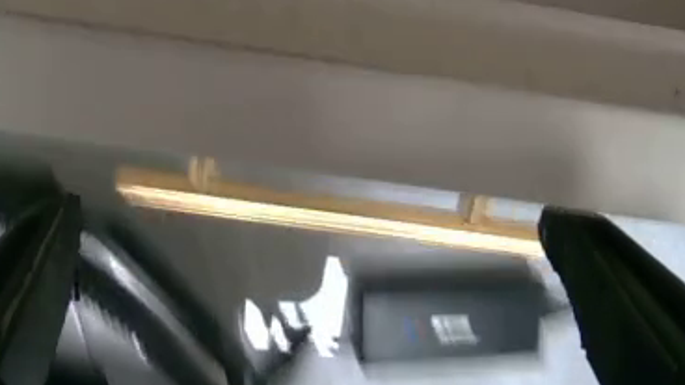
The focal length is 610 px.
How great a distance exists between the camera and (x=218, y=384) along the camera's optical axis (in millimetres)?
449

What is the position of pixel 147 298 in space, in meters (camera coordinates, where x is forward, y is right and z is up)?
(0.416, -0.139, -0.075)

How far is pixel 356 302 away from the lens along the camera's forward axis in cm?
69.9

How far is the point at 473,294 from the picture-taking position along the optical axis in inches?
28.12

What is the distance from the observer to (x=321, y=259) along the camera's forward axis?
2.185ft

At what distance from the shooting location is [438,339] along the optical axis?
0.725m

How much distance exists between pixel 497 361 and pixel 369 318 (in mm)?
176

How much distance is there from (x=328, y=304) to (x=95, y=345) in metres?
0.325

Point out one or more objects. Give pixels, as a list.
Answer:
- slim gold bar handle (237,199)

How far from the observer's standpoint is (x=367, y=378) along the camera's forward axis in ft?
2.465

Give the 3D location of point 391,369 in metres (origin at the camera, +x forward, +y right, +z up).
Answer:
(0.748, 0.059, -0.218)

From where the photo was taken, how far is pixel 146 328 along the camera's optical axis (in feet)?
1.356

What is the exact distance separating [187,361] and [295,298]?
0.259 meters

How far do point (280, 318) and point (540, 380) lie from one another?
34.8 centimetres

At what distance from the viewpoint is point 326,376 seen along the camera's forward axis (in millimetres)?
740
